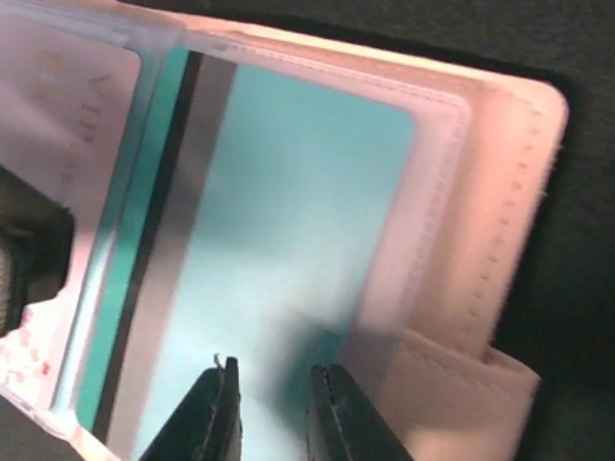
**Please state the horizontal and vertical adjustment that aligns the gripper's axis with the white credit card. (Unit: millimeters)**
54 to the left; 32 up

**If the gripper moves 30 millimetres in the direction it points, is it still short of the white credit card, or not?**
Yes.

